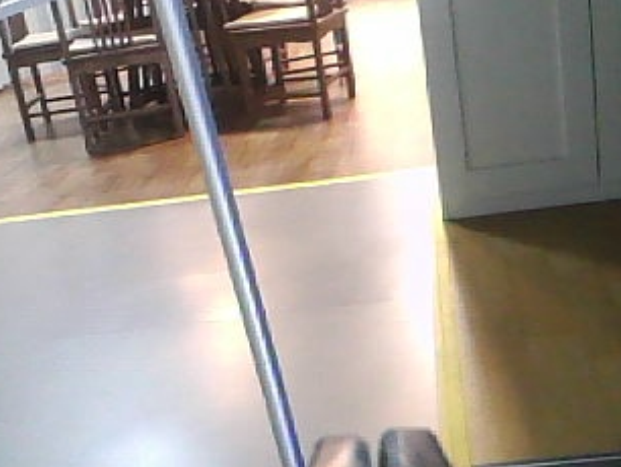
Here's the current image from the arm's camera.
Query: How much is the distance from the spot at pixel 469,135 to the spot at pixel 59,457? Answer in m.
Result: 1.51 m.
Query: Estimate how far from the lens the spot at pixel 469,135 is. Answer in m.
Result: 3.01 m.
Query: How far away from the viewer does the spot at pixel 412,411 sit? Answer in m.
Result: 2.10 m.
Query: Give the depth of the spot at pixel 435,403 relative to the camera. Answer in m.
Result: 2.11 m.
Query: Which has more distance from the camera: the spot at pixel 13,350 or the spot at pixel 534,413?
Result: The spot at pixel 13,350.
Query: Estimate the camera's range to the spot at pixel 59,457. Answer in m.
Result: 2.22 m.
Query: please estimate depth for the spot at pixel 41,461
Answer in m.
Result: 2.22 m.
